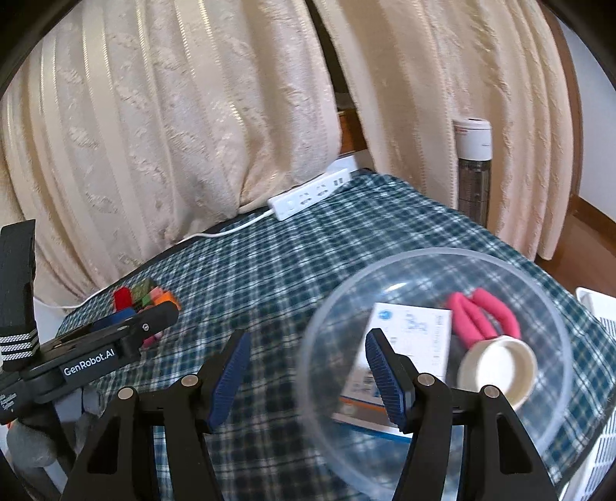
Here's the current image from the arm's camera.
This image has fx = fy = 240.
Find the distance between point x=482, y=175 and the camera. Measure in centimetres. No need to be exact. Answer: 46 centimetres.
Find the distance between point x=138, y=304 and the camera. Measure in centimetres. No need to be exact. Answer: 35 centimetres.
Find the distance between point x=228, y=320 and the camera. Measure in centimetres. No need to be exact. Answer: 28 centimetres.
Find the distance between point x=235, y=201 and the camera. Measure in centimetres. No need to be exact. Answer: 49 centimetres.
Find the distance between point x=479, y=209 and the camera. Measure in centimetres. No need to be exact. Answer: 54 centimetres.
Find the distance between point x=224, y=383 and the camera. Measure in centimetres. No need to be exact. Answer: 8 centimetres.
